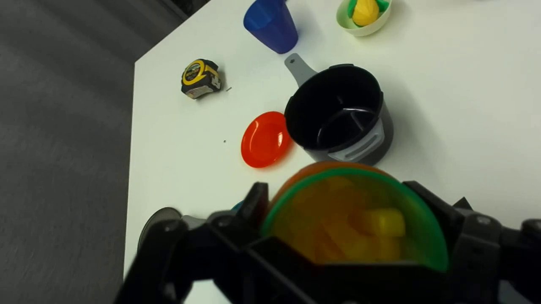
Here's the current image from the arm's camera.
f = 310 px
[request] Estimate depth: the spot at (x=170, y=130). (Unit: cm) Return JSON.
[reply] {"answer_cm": 67.7}
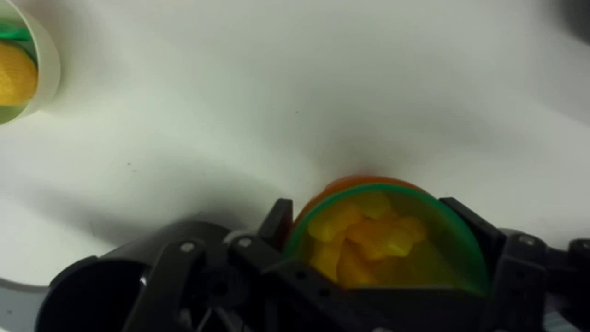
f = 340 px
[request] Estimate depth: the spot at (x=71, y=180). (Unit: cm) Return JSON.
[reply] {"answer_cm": 25.0}
